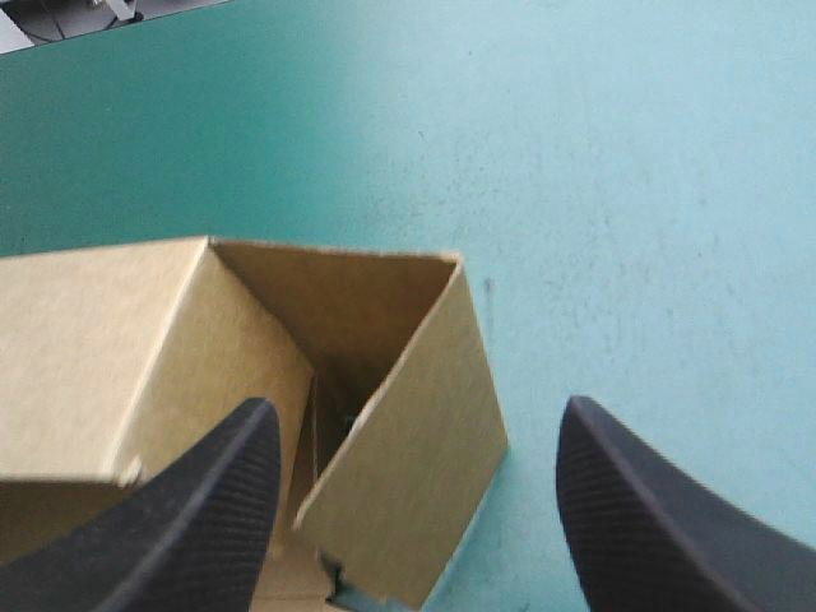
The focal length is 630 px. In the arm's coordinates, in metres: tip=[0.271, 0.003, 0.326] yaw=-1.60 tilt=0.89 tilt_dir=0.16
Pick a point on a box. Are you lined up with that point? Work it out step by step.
Box: at (134, 343)
Spot straight below the gripper: (511, 565)
Offset right in the image ≈ -0.128 m
Offset up in the image ≈ 0.064 m
Image right, in the arm's axes = (cos(yaw), sin(yaw)) = (cos(-1.60), sin(-1.60)) = (-0.029, -1.000)
Image up, in the arm's axes = (-sin(yaw), cos(yaw)) = (1.000, -0.029)
Move = offset right × image right + offset up × image up = -0.128 × (-0.029, -1.000) + 0.064 × (1.000, -0.029) = (0.068, 0.126) m
Target = tip + move = (0.271, 0.003) + (0.068, 0.126) = (0.339, 0.129) m
Distance to move = √(0.068² + 0.126²) = 0.143 m
Lined up (within 0.02 m)? 0.143 ≥ 0.02, so no
